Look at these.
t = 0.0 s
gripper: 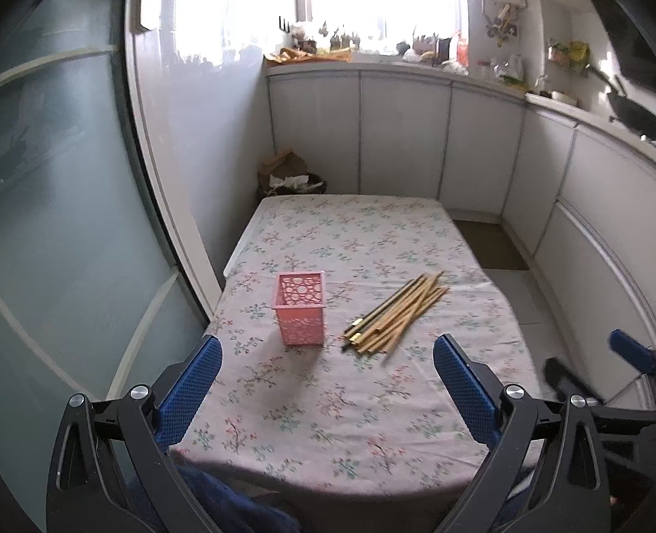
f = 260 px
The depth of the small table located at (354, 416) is thirty-two centimetres.
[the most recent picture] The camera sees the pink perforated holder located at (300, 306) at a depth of thirty-six centimetres.
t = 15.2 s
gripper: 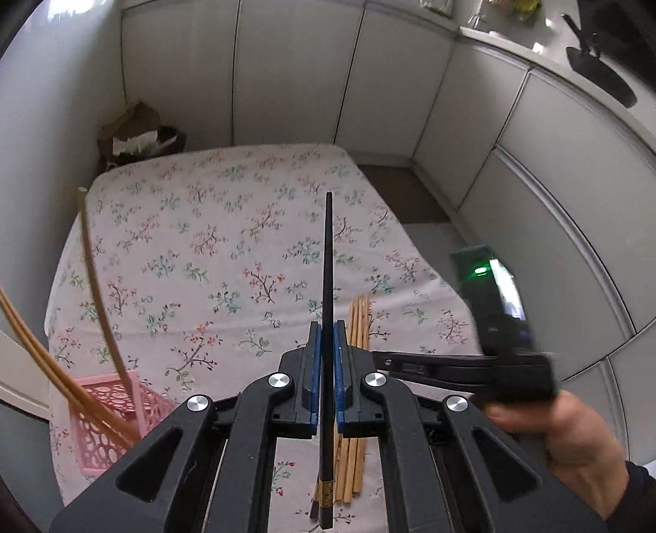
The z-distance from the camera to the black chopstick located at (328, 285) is fourteen centimetres.
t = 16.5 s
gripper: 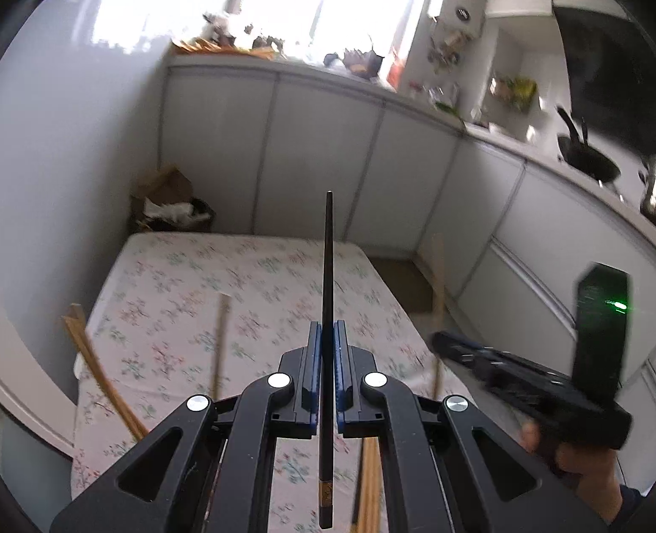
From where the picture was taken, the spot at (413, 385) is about thirty-seven centimetres away.
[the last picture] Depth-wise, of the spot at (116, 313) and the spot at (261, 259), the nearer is the spot at (116, 313).
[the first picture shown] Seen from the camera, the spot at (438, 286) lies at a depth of fifty-two centimetres.
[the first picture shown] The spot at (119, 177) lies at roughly twenty-four centimetres from the camera.
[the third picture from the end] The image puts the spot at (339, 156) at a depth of one hundred thirteen centimetres.
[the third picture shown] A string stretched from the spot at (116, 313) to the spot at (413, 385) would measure fifty centimetres.
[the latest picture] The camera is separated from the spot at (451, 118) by eighty-nine centimetres.
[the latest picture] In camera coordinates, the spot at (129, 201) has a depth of fifty-nine centimetres.
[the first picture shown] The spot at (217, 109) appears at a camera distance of sixty-one centimetres.
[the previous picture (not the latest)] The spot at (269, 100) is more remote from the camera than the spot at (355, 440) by fifty-four centimetres.
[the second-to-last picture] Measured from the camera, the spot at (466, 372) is thirteen centimetres away.
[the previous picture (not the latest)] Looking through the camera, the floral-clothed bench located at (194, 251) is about thirty-two centimetres away.
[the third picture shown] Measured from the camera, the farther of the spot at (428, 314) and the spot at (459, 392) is the spot at (428, 314).
